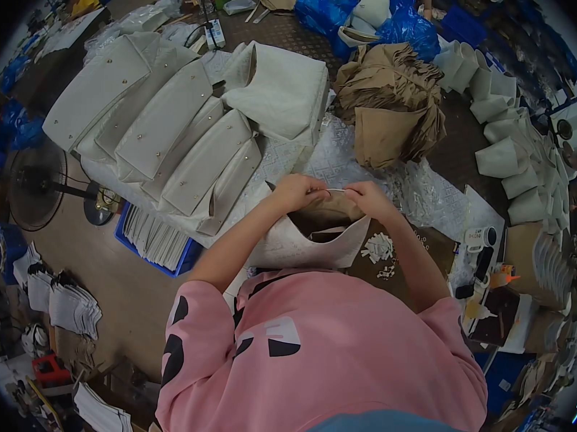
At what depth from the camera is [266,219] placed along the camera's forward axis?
1.431 ft

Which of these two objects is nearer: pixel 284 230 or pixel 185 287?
pixel 185 287

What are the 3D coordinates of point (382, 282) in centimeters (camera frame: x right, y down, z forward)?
(30.8, 21.8, 66.0)

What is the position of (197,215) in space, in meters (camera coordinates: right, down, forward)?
(-0.223, -0.001, 0.512)

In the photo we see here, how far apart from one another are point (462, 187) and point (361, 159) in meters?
0.571

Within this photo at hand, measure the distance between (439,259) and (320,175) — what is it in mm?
549

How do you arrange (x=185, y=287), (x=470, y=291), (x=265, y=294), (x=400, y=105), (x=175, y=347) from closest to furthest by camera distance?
(x=175, y=347) → (x=185, y=287) → (x=265, y=294) → (x=400, y=105) → (x=470, y=291)

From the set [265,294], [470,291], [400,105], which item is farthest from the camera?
[470,291]

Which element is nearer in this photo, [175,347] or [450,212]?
[175,347]

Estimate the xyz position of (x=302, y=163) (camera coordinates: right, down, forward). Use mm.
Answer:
(45, -166, 690)

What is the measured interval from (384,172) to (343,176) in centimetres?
15.5

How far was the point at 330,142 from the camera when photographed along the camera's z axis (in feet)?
2.314

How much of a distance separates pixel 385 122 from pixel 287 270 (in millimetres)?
475

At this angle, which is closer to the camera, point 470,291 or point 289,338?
point 289,338

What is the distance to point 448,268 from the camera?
2.237ft

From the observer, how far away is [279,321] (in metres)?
0.247

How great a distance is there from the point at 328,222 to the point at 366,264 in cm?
22.9

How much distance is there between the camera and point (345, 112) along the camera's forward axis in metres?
0.689

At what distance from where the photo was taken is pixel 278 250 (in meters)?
0.481

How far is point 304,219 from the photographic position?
544mm

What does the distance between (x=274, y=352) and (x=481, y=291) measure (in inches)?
41.69

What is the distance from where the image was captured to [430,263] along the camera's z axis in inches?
13.81

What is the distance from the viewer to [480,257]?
2.244 ft
